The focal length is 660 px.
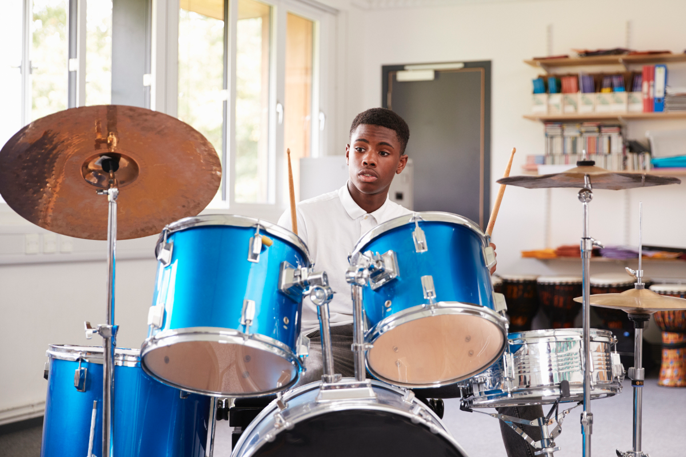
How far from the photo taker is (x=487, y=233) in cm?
182

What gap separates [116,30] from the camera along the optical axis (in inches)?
133

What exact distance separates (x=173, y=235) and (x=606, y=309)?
3382 millimetres

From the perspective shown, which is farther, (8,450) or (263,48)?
(263,48)

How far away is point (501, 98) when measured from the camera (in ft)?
15.6

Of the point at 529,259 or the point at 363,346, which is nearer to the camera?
the point at 363,346

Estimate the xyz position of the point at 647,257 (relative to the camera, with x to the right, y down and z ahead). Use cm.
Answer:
(195, 19, 421)

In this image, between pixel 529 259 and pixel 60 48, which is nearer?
pixel 60 48

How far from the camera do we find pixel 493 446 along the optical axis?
285 cm

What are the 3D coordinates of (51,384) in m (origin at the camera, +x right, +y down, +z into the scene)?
(-0.75, 0.40, 1.70)

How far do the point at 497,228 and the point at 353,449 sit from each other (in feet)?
11.6

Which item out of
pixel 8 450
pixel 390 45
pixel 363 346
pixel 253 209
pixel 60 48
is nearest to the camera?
pixel 363 346

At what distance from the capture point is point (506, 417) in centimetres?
189

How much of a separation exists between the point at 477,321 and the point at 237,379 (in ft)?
1.96

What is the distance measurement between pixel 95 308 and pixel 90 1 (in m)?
1.51

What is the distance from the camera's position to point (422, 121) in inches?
193

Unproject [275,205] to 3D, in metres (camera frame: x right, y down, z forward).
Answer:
(-0.45, -0.15, 4.38)

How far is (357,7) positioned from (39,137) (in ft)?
12.5

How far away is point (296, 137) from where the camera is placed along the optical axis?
15.2 ft

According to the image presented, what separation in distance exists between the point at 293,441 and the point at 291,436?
0.01m

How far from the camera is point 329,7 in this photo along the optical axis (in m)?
4.73

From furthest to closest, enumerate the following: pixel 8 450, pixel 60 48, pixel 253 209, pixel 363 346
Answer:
1. pixel 253 209
2. pixel 60 48
3. pixel 8 450
4. pixel 363 346

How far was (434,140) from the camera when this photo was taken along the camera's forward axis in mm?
4875
